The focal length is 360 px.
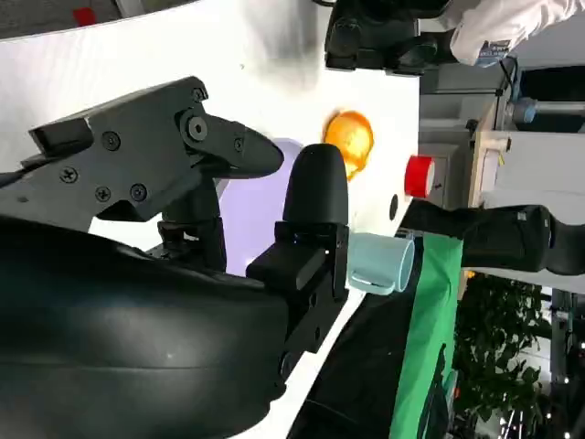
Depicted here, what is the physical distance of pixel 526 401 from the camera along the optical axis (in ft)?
12.533

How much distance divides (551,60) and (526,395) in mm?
3418

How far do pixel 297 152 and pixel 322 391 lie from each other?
74.6 cm

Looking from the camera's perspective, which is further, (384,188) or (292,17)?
(384,188)

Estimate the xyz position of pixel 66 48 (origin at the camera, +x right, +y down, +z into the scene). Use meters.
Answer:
(-0.108, -0.084, 0.170)

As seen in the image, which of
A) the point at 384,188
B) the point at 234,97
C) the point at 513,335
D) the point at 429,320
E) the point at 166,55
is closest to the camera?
the point at 166,55

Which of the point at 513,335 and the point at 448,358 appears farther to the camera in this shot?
the point at 513,335

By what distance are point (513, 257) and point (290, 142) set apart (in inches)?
52.40

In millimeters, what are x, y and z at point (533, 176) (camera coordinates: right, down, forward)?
(1436, -277, 2119)

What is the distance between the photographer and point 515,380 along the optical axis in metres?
3.888

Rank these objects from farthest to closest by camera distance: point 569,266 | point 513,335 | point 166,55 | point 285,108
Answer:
point 513,335 → point 569,266 → point 285,108 → point 166,55

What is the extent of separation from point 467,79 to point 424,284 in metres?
1.689

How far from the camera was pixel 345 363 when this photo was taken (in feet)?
3.117

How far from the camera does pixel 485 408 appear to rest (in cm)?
397.9

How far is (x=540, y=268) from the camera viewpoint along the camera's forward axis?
4.298 ft

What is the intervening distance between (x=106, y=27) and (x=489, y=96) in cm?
257.3

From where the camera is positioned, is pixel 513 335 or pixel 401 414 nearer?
pixel 401 414

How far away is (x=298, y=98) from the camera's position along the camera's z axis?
0.365 metres

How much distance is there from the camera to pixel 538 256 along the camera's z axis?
128.7 centimetres

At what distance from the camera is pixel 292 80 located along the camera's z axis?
0.349 meters

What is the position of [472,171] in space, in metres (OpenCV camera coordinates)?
(1.020, -0.290, 2.029)

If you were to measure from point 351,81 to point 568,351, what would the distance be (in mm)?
4998

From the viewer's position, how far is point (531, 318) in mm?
4111
